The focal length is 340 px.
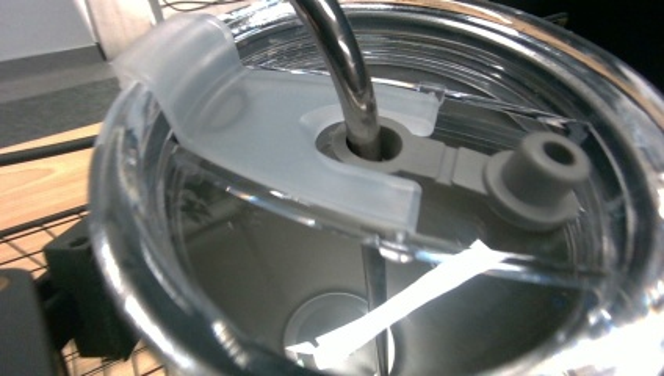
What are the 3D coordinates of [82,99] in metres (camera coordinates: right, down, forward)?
(-0.905, -0.321, 1.219)

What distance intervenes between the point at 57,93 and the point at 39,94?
0.054 metres

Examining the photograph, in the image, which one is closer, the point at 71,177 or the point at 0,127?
the point at 71,177

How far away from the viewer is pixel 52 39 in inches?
49.12

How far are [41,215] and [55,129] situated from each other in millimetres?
1171

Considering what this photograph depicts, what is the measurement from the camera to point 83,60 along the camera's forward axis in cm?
132.5

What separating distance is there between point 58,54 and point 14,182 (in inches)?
55.78

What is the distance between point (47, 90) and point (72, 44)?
0.662ft

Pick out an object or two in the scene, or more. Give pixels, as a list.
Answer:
- lidded tumbler (376, 204)

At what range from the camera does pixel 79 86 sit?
1.257 metres

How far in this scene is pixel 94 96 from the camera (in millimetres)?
1232

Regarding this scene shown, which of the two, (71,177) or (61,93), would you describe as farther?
(61,93)

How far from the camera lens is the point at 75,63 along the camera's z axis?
1320 millimetres

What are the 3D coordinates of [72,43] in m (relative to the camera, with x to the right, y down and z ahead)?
(-0.987, -0.553, 1.283)

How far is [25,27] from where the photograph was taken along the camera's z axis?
1192mm

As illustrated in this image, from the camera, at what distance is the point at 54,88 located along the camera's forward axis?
124.2 cm

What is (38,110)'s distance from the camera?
1.165 m
